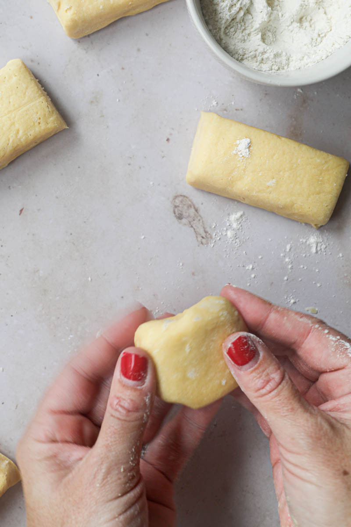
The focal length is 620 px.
Comparing pixel (218,252) with the ball of dough at pixel (192,351), the object at greater depth is pixel (218,252).
Seen from the camera, pixel (66,162) lies at a depth of 377 millimeters.
Along the camera's viewing axis, pixel (253,23) is 332 millimeters out.
